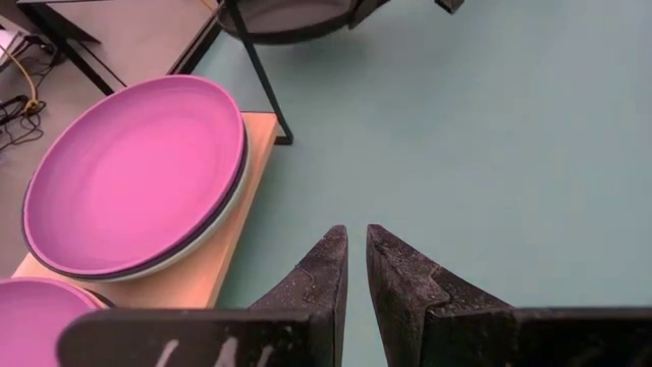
In this image, the round pink plastic plate near <42, 304> sits on the gripper's left.
In the gripper's camera frame, the direction toward the round pink plastic plate near <42, 304> is down.
The round pink plastic plate near <42, 304> lies ahead of the gripper tips, along the gripper axis, by 9.3 cm.
